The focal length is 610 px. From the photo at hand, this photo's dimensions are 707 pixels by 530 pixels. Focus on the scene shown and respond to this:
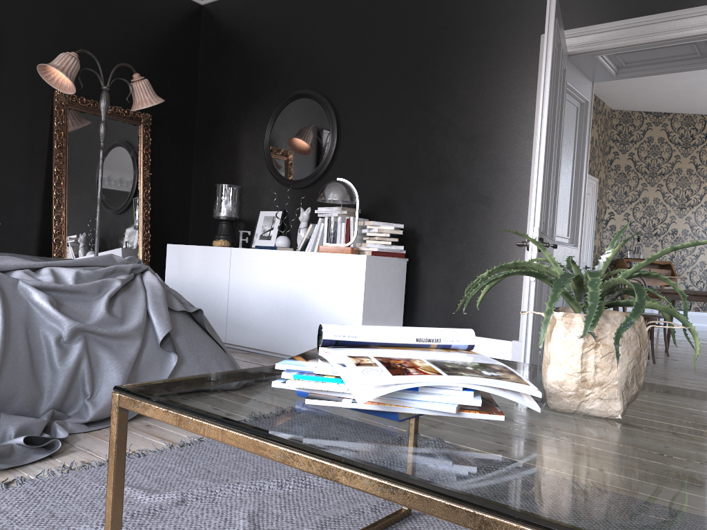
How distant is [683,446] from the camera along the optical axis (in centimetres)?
98

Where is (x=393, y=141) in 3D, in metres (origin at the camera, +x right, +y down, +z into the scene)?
(0.33, -1.14, 5.13)

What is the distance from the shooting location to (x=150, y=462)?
2362 millimetres

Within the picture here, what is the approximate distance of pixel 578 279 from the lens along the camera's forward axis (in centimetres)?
113

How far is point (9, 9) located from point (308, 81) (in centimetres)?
258

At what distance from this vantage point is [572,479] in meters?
0.79

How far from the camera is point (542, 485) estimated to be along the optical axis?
0.76 metres

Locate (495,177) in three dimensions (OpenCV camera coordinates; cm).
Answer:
(106, -74, 457)

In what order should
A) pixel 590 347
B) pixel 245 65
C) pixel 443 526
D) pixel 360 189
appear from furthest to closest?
pixel 245 65 → pixel 360 189 → pixel 443 526 → pixel 590 347

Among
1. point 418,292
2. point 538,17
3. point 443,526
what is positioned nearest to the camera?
point 443,526

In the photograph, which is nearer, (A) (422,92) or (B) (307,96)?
(A) (422,92)

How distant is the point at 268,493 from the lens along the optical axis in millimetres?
2120

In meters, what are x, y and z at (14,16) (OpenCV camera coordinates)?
(-2.88, -2.21, 5.19)

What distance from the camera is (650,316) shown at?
6195mm

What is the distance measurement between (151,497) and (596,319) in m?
1.56

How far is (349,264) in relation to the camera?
15.0 ft

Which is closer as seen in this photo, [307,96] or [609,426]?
[609,426]

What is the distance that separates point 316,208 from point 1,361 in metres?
3.43

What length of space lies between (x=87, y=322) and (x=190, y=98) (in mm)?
4328

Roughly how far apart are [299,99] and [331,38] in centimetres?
61

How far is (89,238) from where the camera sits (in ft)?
18.7

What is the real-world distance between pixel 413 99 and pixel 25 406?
366 centimetres

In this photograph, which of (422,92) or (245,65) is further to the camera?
(245,65)
